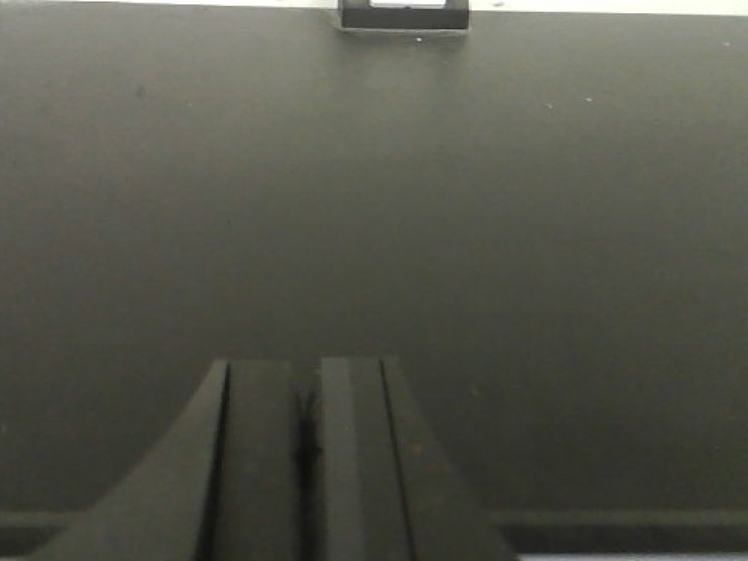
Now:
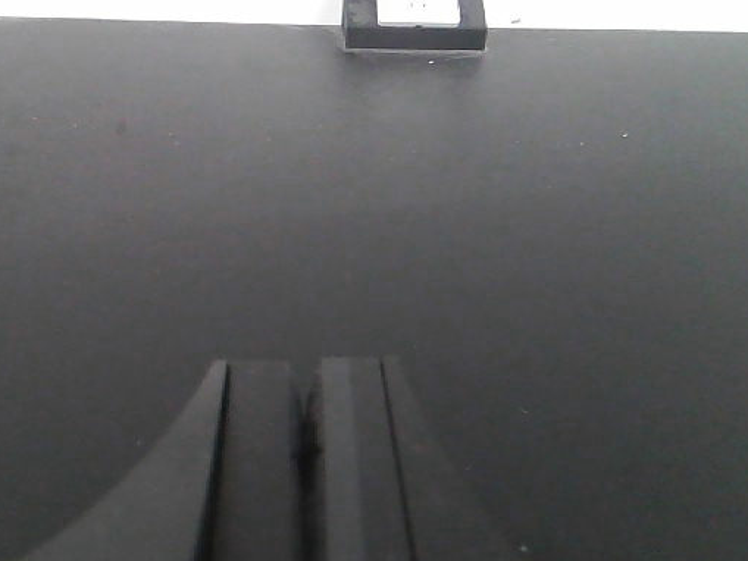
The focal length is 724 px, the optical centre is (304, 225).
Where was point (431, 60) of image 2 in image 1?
[419, 38]
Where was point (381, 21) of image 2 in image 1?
[373, 2]
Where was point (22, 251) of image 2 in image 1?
[64, 187]
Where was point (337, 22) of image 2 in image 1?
[334, 5]
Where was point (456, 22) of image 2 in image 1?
[442, 4]
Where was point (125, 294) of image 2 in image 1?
[154, 219]
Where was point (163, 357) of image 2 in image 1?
[189, 264]
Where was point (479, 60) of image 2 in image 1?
[463, 39]
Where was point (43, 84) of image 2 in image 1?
[67, 57]
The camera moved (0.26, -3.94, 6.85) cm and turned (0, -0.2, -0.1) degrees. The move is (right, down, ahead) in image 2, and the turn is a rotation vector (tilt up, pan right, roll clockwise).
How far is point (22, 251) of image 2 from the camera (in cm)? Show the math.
In image 1: (64, 187)
Lens distortion: small
Without the rotation = (64, 187) rotated by (0, 0.2, 0.1) degrees = (67, 187)
Parallax in y = 187 − 251 = -64 px
Pixels from centre = 187 − 225 = -38 px
Depth = (focal length × move down − pixels from centre × move ahead) ÷ parallax = (724 × (-3.94) − (-38) × 6.85) ÷ (-64) = (-2852.56 − (-260.3)) ÷ (-64) = -2592.26 ÷ (-64) = 40.5 cm
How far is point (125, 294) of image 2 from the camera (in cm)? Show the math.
In image 1: (154, 219)
Lens distortion: small
Without the rotation = (154, 219) rotated by (0, 0.2, 0.1) degrees = (157, 219)
Parallax in y = 219 − 294 = -75 px
Pixels from centre = 219 − 225 = -6 px
Depth = (focal length × move down − pixels from centre × move ahead) ÷ parallax = (724 × (-3.94) − (-6) × 6.85) ÷ (-75) = (-2852.56 − (-41.1)) ÷ (-75) = -2811.46 ÷ (-75) = 37.5 cm
